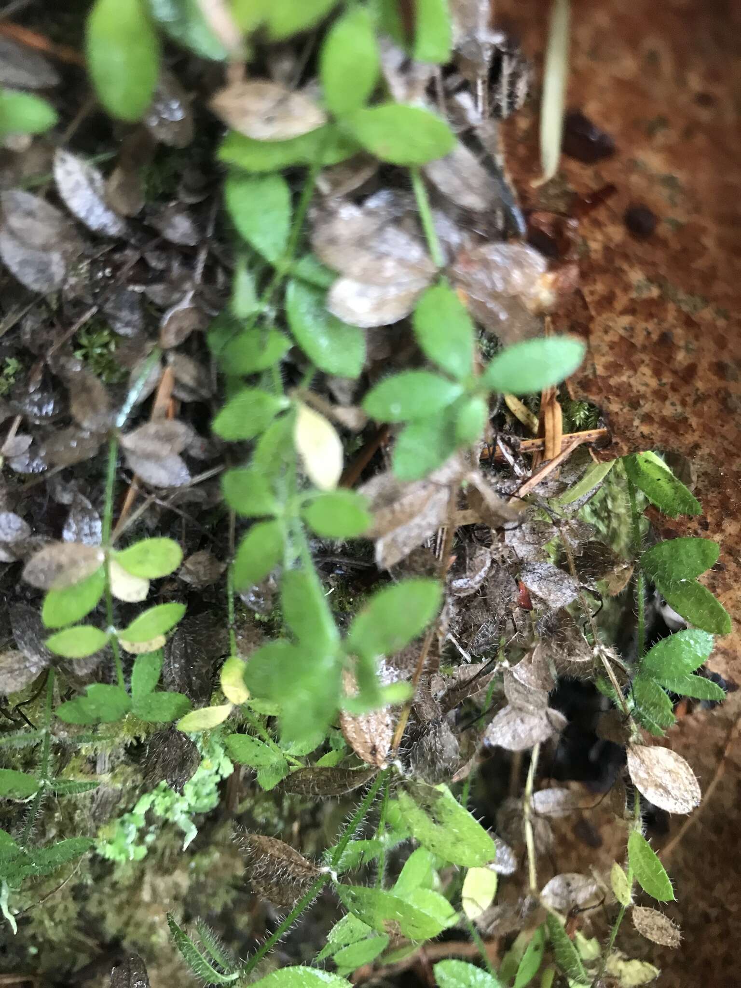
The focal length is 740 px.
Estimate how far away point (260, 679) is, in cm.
5.3
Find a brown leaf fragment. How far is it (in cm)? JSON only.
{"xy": [267, 111], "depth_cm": 5.4}
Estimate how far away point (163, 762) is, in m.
0.085
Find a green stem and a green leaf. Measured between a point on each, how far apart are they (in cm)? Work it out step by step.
Green stem: pixel (427, 218), depth: about 5.8 cm
Green leaf: pixel (287, 150), depth: about 5.6 cm
Gap in the image plane: about 1.2 cm
Depth gap = 5.8 - 5.6 = 0.2 cm
Distance = sqrt(gap in the image plane^2 + depth gap^2) = sqrt(1.2^2 + 0.2^2) = 1.2 cm
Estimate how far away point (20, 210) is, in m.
0.059
